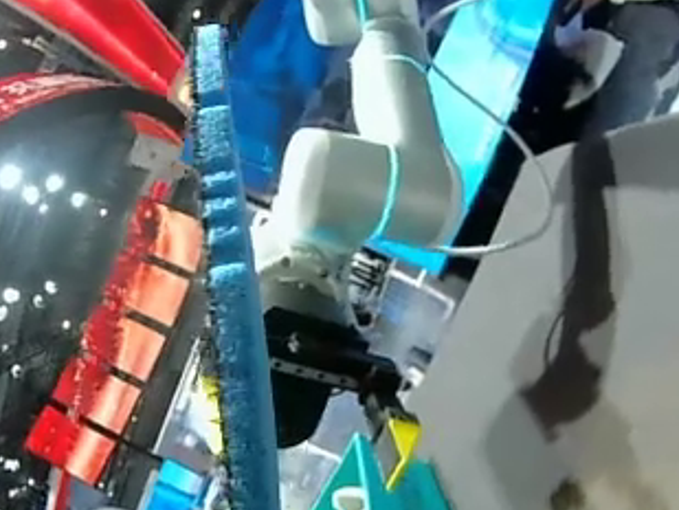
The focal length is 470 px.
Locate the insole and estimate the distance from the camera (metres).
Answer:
[231,352], 0.072 metres

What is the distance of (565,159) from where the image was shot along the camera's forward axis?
74.1cm

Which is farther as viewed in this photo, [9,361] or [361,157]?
[9,361]

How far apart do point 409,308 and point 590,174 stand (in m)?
3.675

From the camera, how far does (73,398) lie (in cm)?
656.5

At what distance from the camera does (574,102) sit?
2464 millimetres

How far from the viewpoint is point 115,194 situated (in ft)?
22.866

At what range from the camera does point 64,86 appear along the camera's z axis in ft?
15.127

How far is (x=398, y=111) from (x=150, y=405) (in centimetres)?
745.9

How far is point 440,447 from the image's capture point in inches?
27.47

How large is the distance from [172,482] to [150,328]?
256.7cm

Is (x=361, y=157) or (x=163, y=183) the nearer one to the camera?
(x=361, y=157)

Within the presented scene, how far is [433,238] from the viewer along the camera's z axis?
1.399ft

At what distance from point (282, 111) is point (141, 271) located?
565.4 centimetres

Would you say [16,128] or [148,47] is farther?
[148,47]

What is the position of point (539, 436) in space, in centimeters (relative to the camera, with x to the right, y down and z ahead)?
(23.4, 19.5, 46.8)

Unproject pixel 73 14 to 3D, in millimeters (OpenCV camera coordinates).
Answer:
(-2675, -2757, 3920)

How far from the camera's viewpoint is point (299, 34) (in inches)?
84.43
